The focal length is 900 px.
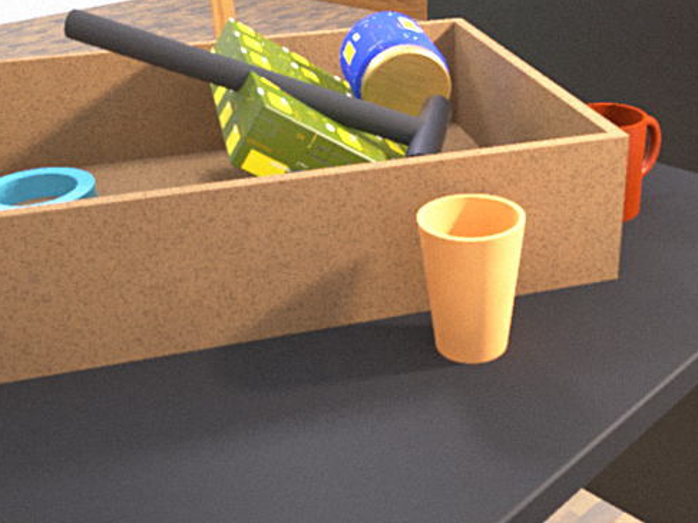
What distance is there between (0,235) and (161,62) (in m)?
0.215

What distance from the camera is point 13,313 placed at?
609 mm

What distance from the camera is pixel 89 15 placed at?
0.733 metres

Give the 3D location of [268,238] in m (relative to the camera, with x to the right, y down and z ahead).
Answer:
(-0.054, -0.016, 0.622)

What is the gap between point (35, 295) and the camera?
0.607 m

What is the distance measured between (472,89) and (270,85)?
0.311m

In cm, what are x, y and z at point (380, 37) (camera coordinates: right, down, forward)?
(2.8, -19.9, 79.9)

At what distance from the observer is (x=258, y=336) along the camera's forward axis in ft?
2.149

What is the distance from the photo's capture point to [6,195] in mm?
883

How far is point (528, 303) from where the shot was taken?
26.56 inches

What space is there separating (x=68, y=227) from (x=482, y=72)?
0.483 metres

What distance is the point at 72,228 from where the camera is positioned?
0.591 meters

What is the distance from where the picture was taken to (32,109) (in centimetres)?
93.6

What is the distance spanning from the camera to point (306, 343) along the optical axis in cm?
64.7

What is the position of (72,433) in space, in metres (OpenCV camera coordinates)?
(-0.170, 0.106, 0.576)
